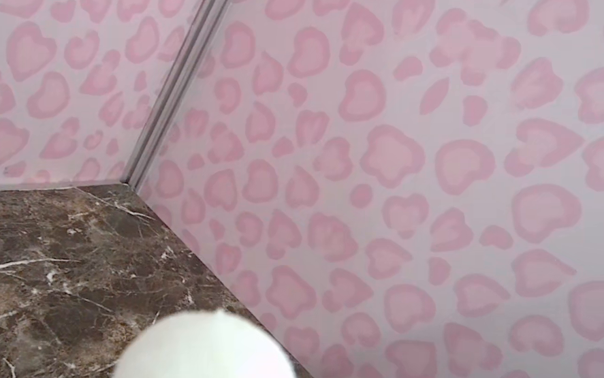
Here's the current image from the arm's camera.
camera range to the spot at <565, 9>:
665 millimeters
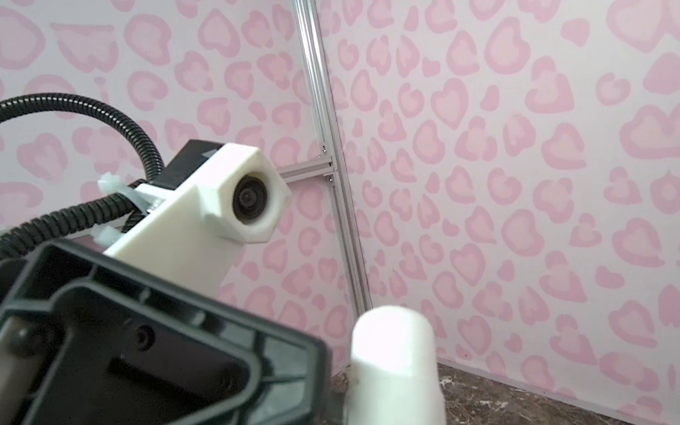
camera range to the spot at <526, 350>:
635 millimeters
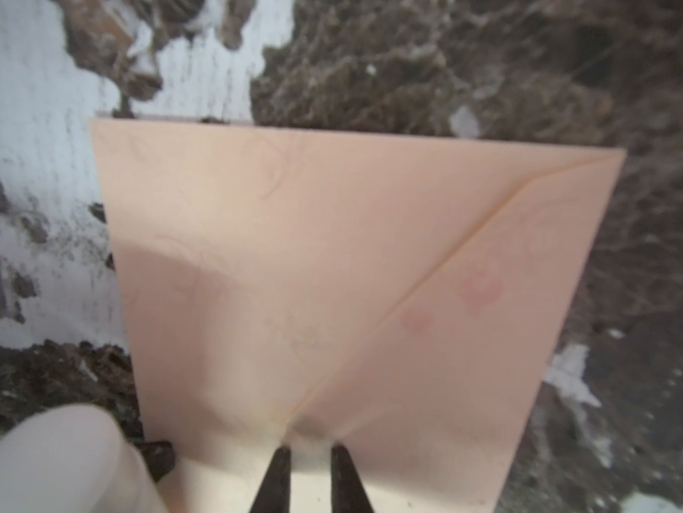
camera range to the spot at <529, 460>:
90 millimeters
